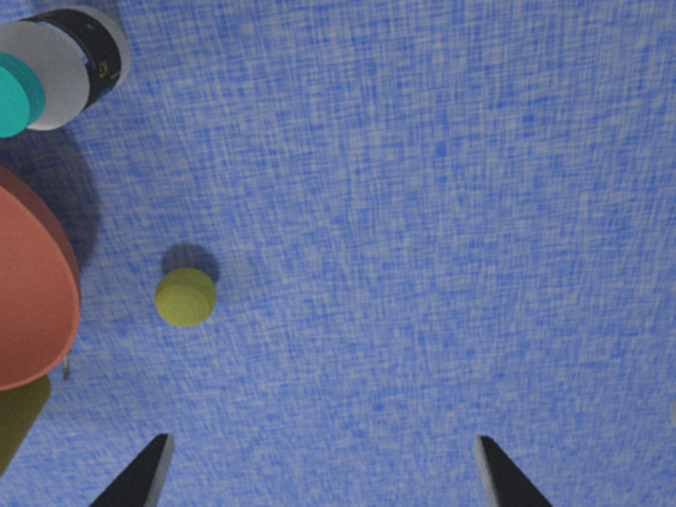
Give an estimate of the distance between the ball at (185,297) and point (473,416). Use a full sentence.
The actual distance between the ball at (185,297) and point (473,416) is close to 27.1 centimeters.
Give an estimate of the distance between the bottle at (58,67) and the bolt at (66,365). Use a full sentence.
The actual distance between the bottle at (58,67) and the bolt at (66,365) is close to 26.2 centimeters.
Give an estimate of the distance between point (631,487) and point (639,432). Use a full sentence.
The actual distance between point (631,487) and point (639,432) is close to 8.5 centimeters.
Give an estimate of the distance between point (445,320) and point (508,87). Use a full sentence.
The actual distance between point (445,320) and point (508,87) is close to 17.3 centimeters.
